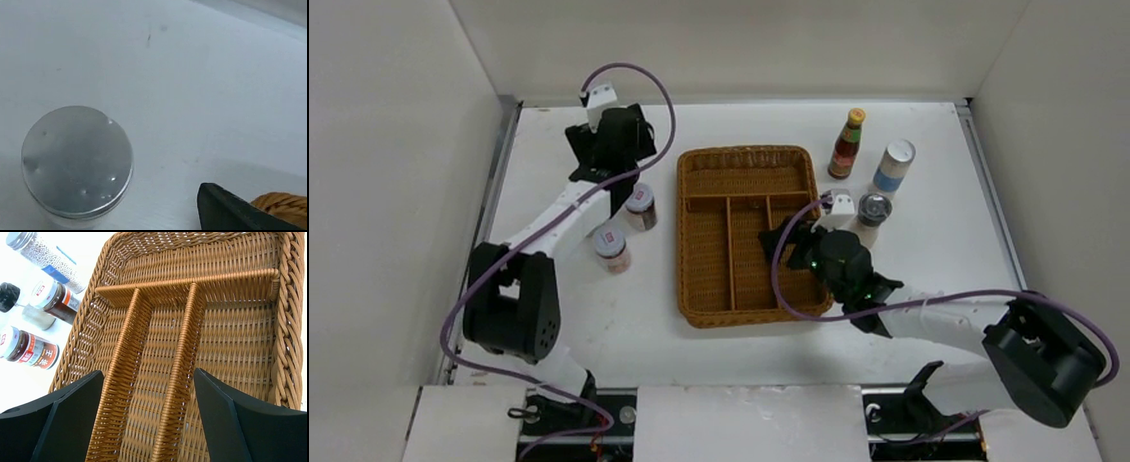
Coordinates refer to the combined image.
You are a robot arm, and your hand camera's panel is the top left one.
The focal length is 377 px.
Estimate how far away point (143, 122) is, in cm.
35.9
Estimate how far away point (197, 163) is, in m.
0.351
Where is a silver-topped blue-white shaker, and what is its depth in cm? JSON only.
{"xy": [77, 165], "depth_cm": 19.0}
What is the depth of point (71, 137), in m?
0.193
